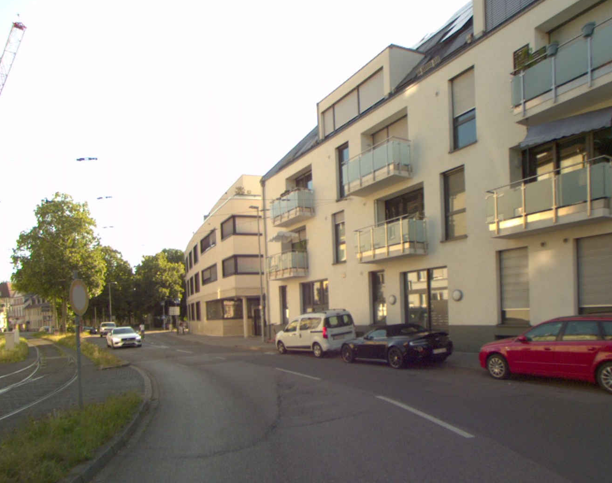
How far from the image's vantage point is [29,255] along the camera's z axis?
49.4 metres

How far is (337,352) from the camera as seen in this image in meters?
16.0

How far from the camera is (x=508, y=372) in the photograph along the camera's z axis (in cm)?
925

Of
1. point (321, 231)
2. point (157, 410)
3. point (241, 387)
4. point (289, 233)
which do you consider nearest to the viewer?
point (157, 410)

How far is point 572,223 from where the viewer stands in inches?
425

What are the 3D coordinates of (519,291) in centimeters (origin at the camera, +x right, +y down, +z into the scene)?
(654, 154, 1300)

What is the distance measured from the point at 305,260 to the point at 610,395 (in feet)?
56.0

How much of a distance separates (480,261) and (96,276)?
4933cm

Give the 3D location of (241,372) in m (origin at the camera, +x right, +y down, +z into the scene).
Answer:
(-2.07, 4.15, 13.00)

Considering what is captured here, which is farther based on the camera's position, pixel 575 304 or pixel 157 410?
pixel 575 304

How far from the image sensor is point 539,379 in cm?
849

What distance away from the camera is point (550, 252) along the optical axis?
12.2 metres

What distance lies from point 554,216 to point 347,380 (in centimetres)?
683

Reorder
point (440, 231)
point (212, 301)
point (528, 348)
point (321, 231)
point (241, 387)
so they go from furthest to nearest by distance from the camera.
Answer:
1. point (212, 301)
2. point (321, 231)
3. point (440, 231)
4. point (241, 387)
5. point (528, 348)

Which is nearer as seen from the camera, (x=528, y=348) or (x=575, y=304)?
(x=528, y=348)

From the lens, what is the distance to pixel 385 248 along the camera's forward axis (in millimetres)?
16717

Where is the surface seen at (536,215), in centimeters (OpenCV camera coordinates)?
(613, -64, 1166)

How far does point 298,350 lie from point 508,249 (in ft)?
29.5

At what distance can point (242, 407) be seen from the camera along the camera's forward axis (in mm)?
7770

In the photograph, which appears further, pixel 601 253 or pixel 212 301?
pixel 212 301

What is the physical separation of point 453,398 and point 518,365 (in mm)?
1742

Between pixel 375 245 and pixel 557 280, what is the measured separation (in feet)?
22.6

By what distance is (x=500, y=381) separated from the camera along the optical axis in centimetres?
943
